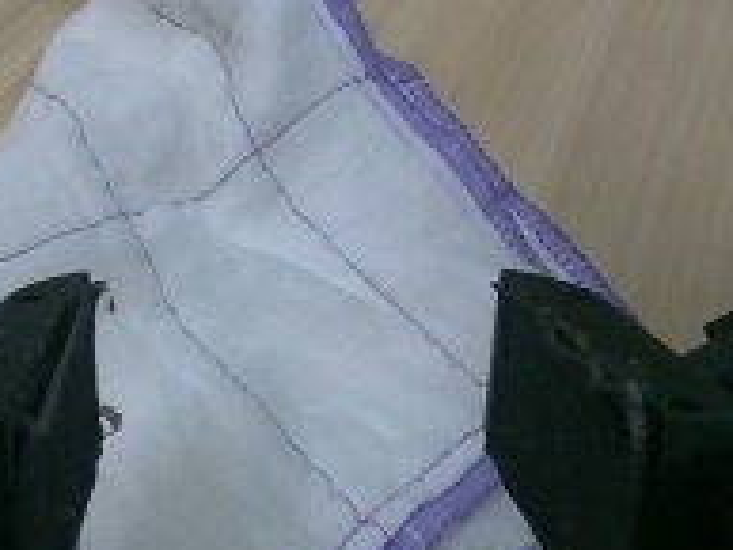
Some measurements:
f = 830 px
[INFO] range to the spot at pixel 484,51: 26.5 centimeters
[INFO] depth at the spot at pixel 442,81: 25.0 centimeters
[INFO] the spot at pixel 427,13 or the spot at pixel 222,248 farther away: The spot at pixel 427,13
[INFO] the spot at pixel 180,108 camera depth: 19.0 centimeters
